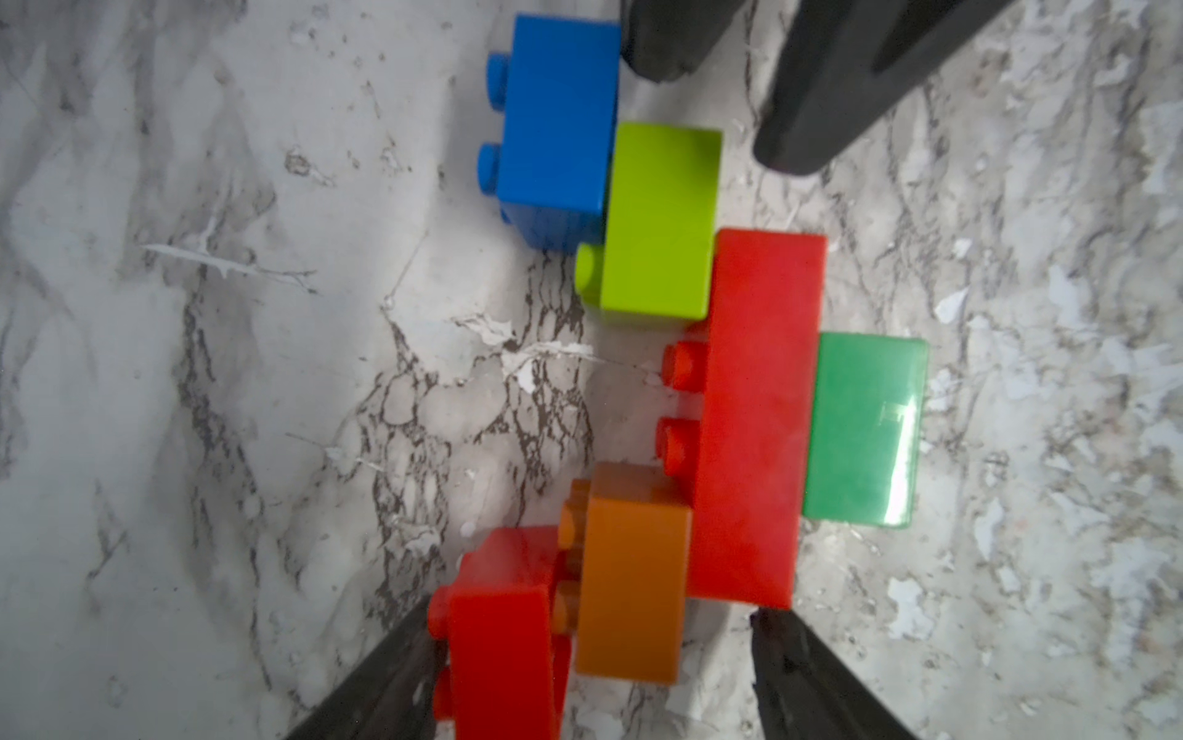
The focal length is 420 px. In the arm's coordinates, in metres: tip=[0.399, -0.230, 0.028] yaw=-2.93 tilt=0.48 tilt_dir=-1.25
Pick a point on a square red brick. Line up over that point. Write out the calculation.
Square red brick: at (506, 640)
Going straight down, the gripper lands at: (597, 612)
Offset right in the image ≈ -0.015 m
Offset up in the image ≈ 0.006 m, after correcting for the viewing angle (in raw pixels, the point is below the landing spot)
Image right, in the arm's axes = (cos(yaw), sin(yaw)) = (cos(-2.93), sin(-2.93)) = (-0.978, -0.210)
Image up, in the arm's axes = (-sin(yaw), cos(yaw)) = (0.210, -0.978)
Move = offset right × image right + offset up × image up = -0.015 × (-0.978, -0.210) + 0.006 × (0.210, -0.978) = (0.016, -0.003) m
Target = tip + move = (0.399, -0.230) + (0.016, -0.003) = (0.415, -0.233) m
Distance to move = √(0.016² + (-0.003)²) = 0.016 m
Lined up already (within 0.02 m)? 0.016 < 0.02, so yes
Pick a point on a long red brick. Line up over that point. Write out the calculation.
Long red brick: at (755, 411)
Going straight down, the gripper lands at: (597, 612)
Offset right in the image ≈ 0.031 m
Offset up in the image ≈ 0.044 m
Image right, in the arm's axes = (cos(yaw), sin(yaw)) = (cos(-2.93), sin(-2.93)) = (-0.978, -0.210)
Image up, in the arm's axes = (-sin(yaw), cos(yaw)) = (0.210, -0.978)
Move = offset right × image right + offset up × image up = 0.031 × (-0.978, -0.210) + 0.044 × (0.210, -0.978) = (-0.021, -0.050) m
Target = tip + move = (0.399, -0.230) + (-0.021, -0.050) = (0.378, -0.280) m
Distance to move = √((-0.021)² + (-0.050)²) = 0.054 m
Lined up already (within 0.02 m)? 0.054 ≥ 0.02, so no
